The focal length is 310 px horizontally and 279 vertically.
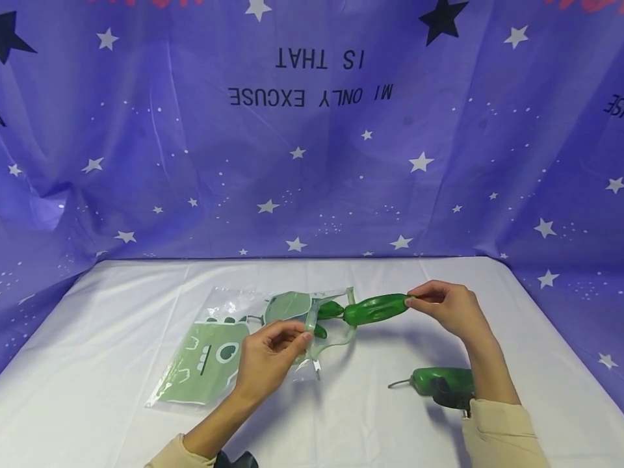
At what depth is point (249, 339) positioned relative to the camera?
0.385 m

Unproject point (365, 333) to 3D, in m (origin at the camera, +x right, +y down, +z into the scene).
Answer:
(0.102, 0.214, 0.588)

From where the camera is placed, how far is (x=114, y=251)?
71.7cm

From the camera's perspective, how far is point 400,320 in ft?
1.999

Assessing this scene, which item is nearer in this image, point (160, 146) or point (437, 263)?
point (160, 146)

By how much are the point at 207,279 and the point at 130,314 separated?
0.536 feet

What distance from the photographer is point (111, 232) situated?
2.211 feet

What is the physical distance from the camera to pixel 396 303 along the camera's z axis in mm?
508

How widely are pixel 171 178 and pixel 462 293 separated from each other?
535mm

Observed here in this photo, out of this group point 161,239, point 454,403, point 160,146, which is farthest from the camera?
point 161,239

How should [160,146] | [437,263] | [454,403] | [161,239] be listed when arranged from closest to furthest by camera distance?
1. [454,403]
2. [160,146]
3. [161,239]
4. [437,263]

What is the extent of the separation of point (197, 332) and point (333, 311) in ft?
0.856

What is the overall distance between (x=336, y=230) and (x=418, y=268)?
0.783ft

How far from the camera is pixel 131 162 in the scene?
1.804 ft

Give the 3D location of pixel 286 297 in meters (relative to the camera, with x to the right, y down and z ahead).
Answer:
(-0.048, 0.134, 0.576)

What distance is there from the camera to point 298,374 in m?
0.446

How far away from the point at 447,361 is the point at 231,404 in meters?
0.375

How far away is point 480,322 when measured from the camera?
0.415 metres

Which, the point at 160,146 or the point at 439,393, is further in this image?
the point at 160,146

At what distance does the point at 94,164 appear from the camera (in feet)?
1.819

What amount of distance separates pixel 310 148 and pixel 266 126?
3.39 inches

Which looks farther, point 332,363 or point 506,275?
point 506,275

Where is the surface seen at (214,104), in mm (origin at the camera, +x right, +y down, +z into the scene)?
(-151, -221, 468)
